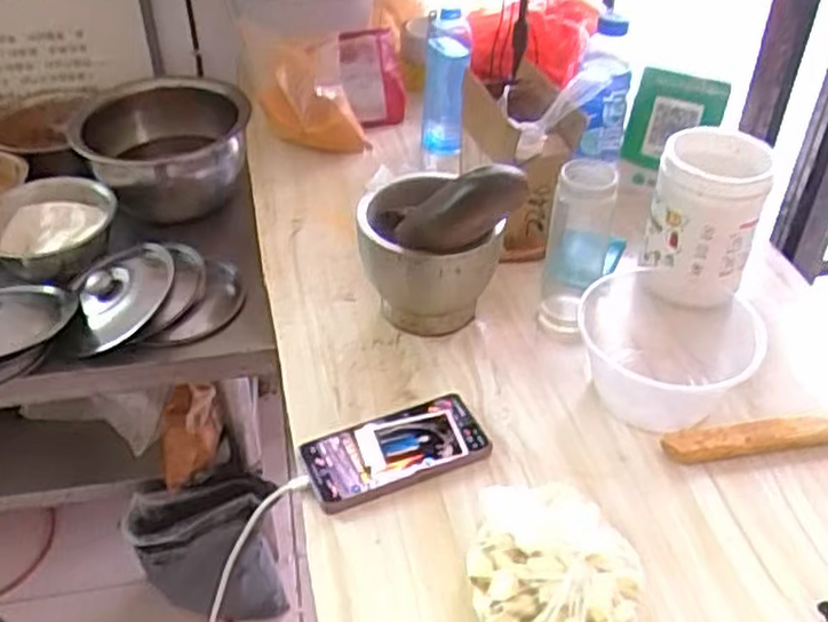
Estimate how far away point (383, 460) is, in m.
0.74
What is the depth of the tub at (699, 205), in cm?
85.9
